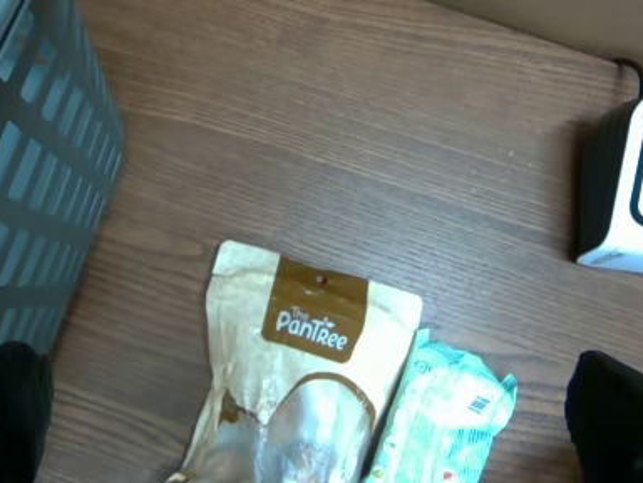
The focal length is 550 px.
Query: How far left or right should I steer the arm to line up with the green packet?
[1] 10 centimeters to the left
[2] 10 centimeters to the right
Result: [2] 10 centimeters to the right
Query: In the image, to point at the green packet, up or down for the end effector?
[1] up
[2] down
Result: [2] down
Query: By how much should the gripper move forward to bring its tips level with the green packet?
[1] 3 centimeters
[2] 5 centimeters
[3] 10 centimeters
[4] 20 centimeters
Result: [4] 20 centimeters
